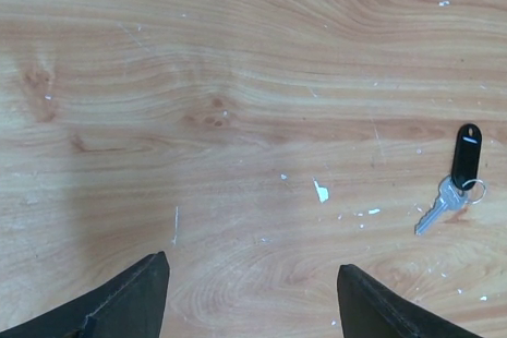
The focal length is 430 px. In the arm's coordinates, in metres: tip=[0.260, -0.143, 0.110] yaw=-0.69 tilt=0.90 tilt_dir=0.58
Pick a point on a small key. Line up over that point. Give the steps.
Small key: at (453, 200)
Where the gripper would land: (191, 242)
Offset right in the picture ~ 0.190 m
Offset up in the picture ~ 0.029 m
Picture right, in the arm's axes = (cos(yaw), sin(yaw)) = (cos(-0.69), sin(-0.69)) = (0.771, -0.637)
Picture up, in the arm's axes = (-sin(yaw), cos(yaw)) = (0.637, 0.771)
Move = offset right * picture right + offset up * picture up = 0.190 * (0.771, -0.637) + 0.029 * (0.637, 0.771) = (0.165, -0.099) m
New position = tip + move = (0.260, -0.143) + (0.165, -0.099) = (0.425, -0.242) m
Distance to move = sqrt(0.165**2 + (-0.099)**2) = 0.192 m
Lined up to begin with (within 0.02 m)? 0.192 >= 0.02, so no
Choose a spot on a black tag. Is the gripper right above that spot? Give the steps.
Black tag: at (469, 140)
Where the gripper would land: (191, 242)
Offset right in the picture ~ 0.200 m
Offset up in the picture ~ 0.073 m
Picture right, in the arm's axes = (cos(yaw), sin(yaw)) = (cos(-0.69), sin(-0.69)) = (0.771, -0.637)
Picture up, in the arm's axes = (-sin(yaw), cos(yaw)) = (0.637, 0.771)
Move = offset right * picture right + offset up * picture up = 0.200 * (0.771, -0.637) + 0.073 * (0.637, 0.771) = (0.201, -0.071) m
New position = tip + move = (0.260, -0.143) + (0.201, -0.071) = (0.461, -0.214) m
Distance to move = sqrt(0.201**2 + (-0.071)**2) = 0.213 m
Lined up (within 0.02 m)? 0.213 >= 0.02, so no
